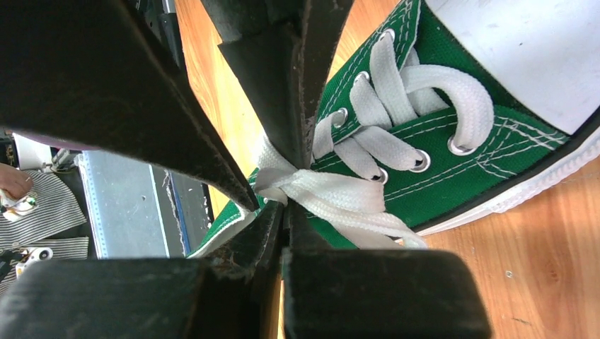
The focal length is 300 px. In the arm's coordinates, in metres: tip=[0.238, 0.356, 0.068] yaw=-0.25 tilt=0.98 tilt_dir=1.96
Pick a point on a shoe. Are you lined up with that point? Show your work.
Shoe: at (434, 157)
Where the gripper would land if lowered vertically: (346, 186)
Error right in the picture ≈ 0.064 m
Error up in the picture ≈ 0.027 m
Picture right, in the arm's axes = (cos(yaw), sin(yaw)) = (cos(-0.25), sin(-0.25)) = (0.969, -0.247)
Picture up, in the arm's axes = (-sin(yaw), cos(yaw)) = (0.247, 0.969)
Move = error right · picture right + error up · picture up = 0.064 · (0.969, -0.247) + 0.027 · (0.247, 0.969) = (0.069, 0.010) m
Goal = tip + move = (0.238, 0.356) + (0.069, 0.010) = (0.307, 0.366) m
Distance to move = √(0.069² + 0.010²) = 0.070 m
Lined up (within 0.02 m)? 0.070 ≥ 0.02, so no
